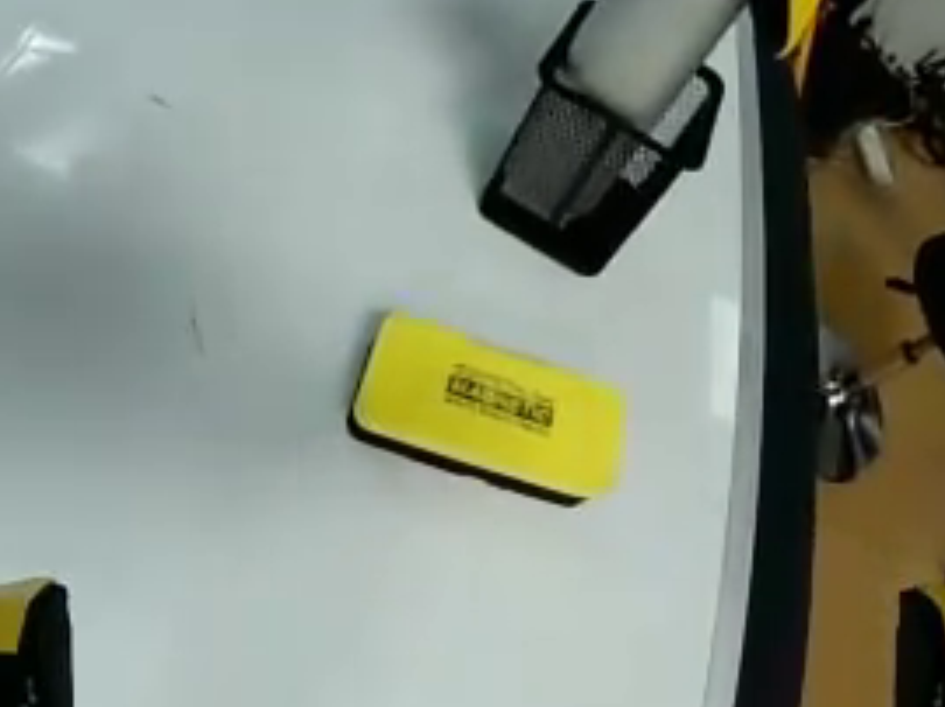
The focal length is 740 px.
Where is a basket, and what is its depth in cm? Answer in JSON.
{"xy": [579, 183], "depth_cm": 33.1}
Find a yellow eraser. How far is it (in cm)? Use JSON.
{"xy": [446, 400], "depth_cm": 28.7}
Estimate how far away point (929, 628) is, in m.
0.072
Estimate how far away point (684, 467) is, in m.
0.338
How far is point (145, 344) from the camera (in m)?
0.279
